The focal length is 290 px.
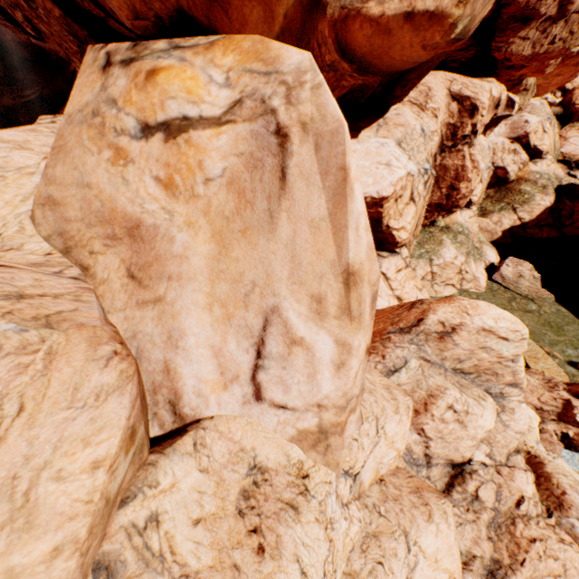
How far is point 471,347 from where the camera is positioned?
800cm

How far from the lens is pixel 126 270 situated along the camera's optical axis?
13.4ft

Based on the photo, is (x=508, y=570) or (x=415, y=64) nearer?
(x=508, y=570)

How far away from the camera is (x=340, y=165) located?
3051 mm

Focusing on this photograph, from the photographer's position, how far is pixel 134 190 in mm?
3977

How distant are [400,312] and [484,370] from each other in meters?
2.77

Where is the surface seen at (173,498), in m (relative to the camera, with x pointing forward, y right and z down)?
(2.88, -1.16, 2.07)

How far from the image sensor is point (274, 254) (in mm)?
3416

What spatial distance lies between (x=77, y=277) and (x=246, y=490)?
12.6ft

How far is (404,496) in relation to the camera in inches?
160

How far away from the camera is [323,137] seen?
10.2 ft

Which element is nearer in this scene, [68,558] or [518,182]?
[68,558]

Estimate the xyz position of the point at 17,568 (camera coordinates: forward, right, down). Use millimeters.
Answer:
(1771, -1663, 1707)

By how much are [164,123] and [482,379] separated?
9.85m

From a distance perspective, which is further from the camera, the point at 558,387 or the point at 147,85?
the point at 558,387

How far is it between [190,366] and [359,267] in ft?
7.71

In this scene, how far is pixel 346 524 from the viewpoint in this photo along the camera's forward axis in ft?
11.2

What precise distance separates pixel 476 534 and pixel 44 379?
9929 millimetres

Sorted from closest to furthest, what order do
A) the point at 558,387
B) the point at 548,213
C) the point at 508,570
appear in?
the point at 508,570, the point at 558,387, the point at 548,213

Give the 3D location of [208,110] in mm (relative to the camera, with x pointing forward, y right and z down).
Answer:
(3805, -1064, -2348)

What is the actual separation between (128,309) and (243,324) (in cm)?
173

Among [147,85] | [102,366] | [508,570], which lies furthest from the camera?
[508,570]

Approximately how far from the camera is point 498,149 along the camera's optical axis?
85.0 ft
